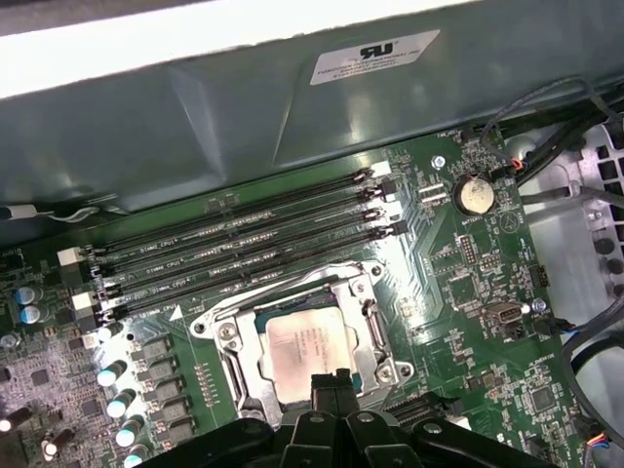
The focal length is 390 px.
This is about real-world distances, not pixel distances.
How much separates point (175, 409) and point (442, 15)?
185 mm

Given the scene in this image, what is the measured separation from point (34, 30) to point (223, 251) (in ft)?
0.492

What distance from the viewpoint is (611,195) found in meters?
0.229

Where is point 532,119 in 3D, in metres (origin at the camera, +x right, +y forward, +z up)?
(0.140, 0.240, 0.074)

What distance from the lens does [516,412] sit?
0.216m

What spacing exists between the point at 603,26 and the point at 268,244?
0.153m

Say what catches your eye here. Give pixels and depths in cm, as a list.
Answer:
- cpu [309,346]: 19.0 cm
- thin metal lever [377,328]: 19.8 cm
- cover [251,363]: 18.7 cm

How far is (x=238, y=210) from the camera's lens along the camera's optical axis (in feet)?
0.632

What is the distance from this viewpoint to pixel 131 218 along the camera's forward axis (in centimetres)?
18.5

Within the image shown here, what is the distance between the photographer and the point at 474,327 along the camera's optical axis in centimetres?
21.4

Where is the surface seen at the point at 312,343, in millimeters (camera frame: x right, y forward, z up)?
(1, 190, -52)

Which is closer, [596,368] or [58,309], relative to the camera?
[58,309]

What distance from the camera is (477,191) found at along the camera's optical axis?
0.210 meters

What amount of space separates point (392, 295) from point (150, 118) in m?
0.152

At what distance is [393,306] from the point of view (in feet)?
0.676

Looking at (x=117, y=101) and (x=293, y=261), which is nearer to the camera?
(x=117, y=101)

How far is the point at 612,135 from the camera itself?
0.223m
